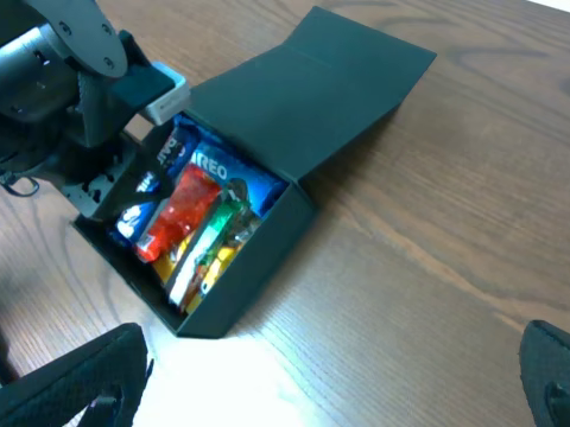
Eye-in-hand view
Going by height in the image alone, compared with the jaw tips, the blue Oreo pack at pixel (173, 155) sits higher.
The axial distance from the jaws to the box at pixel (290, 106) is 15 inches.
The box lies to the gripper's left.
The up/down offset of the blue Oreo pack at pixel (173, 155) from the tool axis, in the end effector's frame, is 2 inches down.
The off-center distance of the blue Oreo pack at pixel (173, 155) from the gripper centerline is 7 inches to the left.
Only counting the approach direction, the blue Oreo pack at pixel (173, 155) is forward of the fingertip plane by 14 inches.
